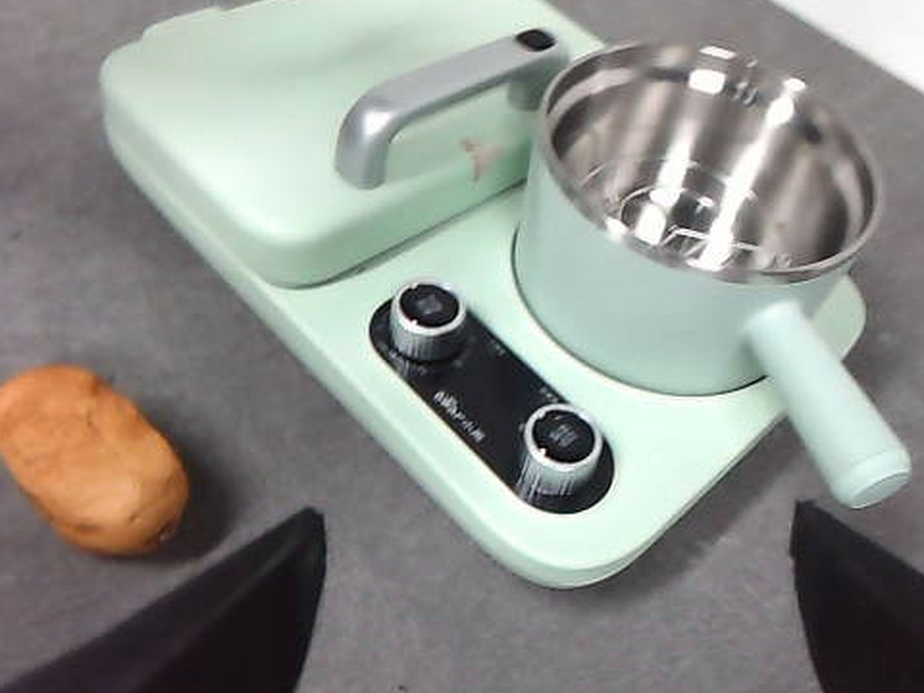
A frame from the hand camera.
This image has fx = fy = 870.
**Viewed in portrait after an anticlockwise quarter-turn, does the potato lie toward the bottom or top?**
Bottom.

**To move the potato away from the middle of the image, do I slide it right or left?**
Left.

